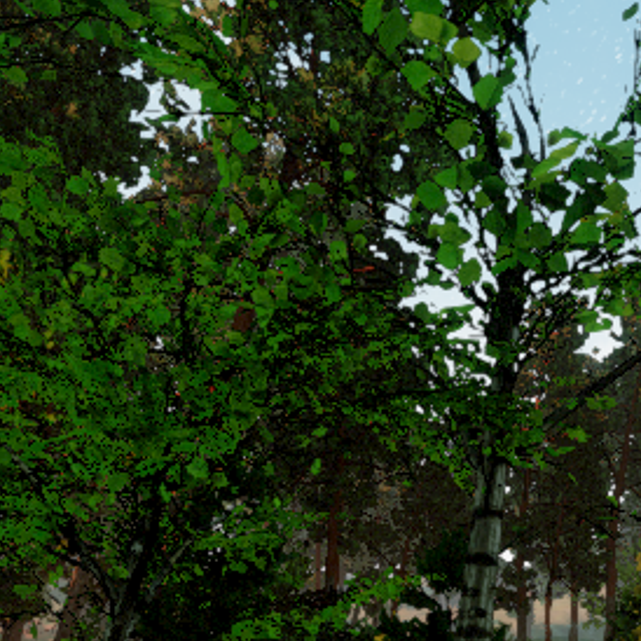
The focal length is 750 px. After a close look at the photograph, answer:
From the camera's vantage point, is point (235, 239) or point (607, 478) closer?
point (235, 239)

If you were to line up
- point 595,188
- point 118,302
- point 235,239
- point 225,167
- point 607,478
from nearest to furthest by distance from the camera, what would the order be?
point 118,302 → point 595,188 → point 235,239 → point 225,167 → point 607,478

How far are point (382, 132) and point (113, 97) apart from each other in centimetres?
1571

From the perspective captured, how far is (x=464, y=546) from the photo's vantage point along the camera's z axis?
12.1 m

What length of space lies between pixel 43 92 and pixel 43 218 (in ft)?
142

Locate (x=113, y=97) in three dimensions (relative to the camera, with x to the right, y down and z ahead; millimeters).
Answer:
(-10823, -11755, 49257)

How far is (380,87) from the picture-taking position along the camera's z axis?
4328 cm

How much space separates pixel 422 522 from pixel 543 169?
50.3 metres

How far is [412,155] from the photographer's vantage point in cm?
4324

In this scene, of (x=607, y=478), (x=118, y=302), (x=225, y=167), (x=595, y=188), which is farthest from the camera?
(x=607, y=478)

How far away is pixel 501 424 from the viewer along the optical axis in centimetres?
727

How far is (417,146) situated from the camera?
4450 centimetres

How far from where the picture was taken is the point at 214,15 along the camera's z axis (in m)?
41.8

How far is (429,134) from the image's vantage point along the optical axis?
4410 cm

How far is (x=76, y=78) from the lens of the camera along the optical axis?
4501 cm

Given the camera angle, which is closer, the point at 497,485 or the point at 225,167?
the point at 497,485

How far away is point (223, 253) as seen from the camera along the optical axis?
26.0ft

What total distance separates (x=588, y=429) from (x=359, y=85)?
31014mm

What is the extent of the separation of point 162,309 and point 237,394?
0.72 meters

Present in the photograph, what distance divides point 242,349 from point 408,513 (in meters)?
56.1

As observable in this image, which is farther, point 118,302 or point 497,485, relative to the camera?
point 497,485

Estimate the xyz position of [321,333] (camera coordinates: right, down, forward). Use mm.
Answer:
(55, 157, 7095)

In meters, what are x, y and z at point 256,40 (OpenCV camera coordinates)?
(-2.78, -14.45, 46.39)
